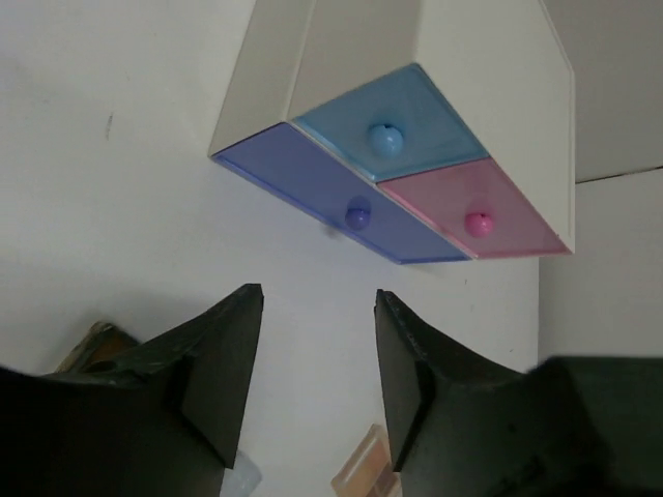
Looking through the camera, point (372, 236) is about 35.8 cm away.
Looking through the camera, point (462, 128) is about 19.1 cm away.
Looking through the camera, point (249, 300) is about 13.2 cm away.
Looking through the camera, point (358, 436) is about 35.2 cm away.
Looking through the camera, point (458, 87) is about 18.5 cm away.
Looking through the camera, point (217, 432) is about 9.7 cm away.
